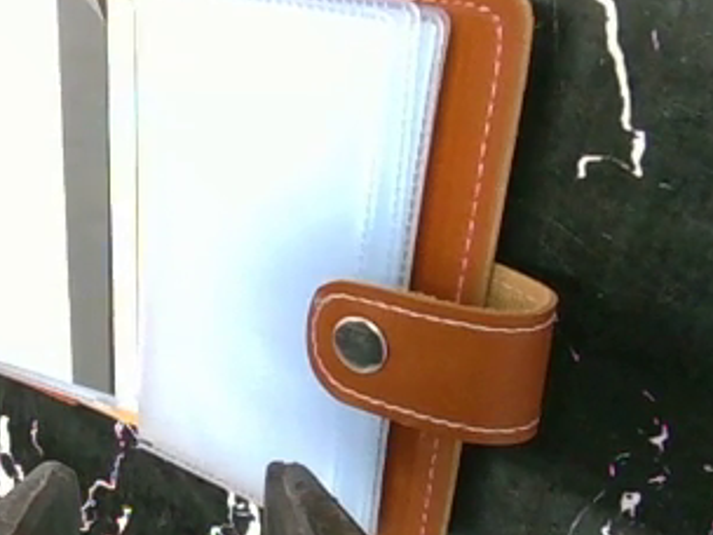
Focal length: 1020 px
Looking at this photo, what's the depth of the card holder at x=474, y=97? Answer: I'd say 157 millimeters.
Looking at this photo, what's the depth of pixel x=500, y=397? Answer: I'd say 155 millimeters.
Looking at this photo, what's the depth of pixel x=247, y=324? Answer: I'd say 192 millimeters.
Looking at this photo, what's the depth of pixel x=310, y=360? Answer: I'd say 165 millimeters.
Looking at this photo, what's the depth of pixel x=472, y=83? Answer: I'd say 157 millimeters.
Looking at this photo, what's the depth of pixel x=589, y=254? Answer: I'd say 174 millimeters.
